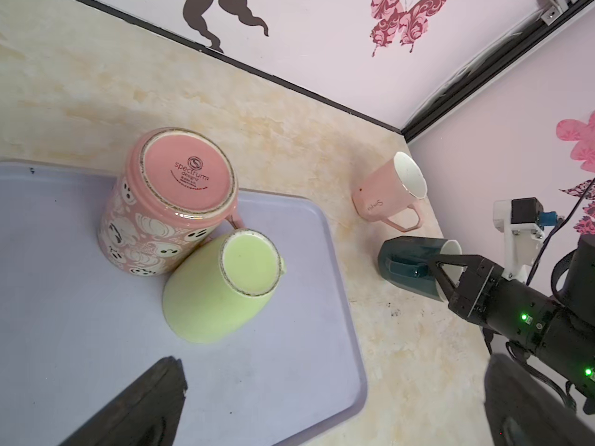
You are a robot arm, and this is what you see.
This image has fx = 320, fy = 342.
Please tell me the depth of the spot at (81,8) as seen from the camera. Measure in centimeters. 39.7
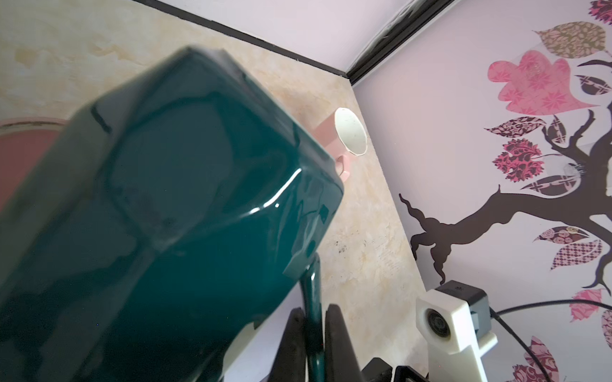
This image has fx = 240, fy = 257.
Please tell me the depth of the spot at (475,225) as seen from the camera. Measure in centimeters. 58.8
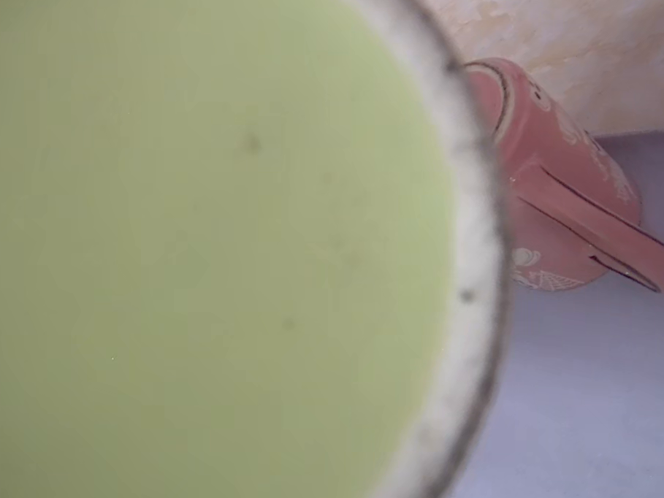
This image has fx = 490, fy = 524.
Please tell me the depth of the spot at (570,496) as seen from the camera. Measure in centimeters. 28.6
